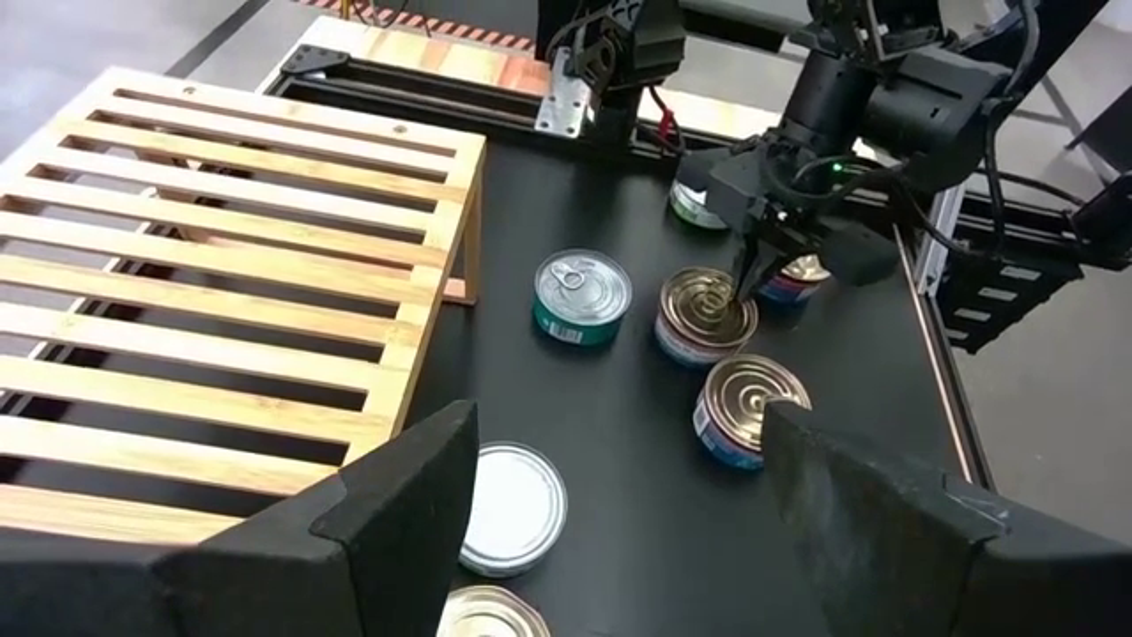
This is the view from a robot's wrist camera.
I'd like the distance from the camera to the tin located at (584,285). Answer: 503 millimetres.
width of the tin located at (584,285)? Answer: 82 millimetres.
